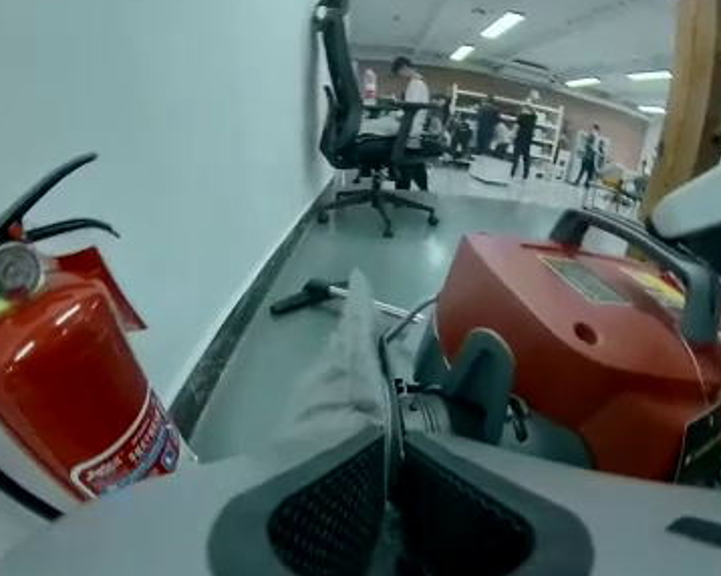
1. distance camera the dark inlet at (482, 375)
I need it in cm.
The camera is 11.3 cm from the dark inlet at (482, 375).
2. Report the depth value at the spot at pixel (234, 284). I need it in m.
It's roughly 0.722 m from the lens.
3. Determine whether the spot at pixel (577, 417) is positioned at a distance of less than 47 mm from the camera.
No.
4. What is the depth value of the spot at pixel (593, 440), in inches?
About 4.0 in from the camera.
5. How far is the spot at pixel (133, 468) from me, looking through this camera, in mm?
Somewhere near 196 mm.
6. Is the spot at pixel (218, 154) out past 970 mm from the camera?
No.
